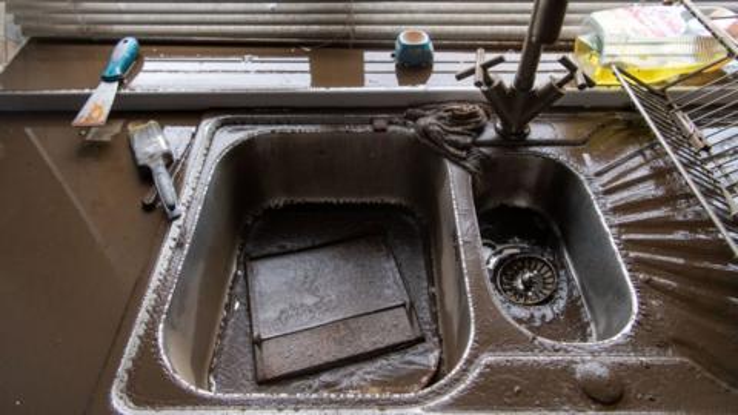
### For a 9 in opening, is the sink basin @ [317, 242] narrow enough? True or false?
false

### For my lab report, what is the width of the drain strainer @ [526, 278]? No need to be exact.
3 in

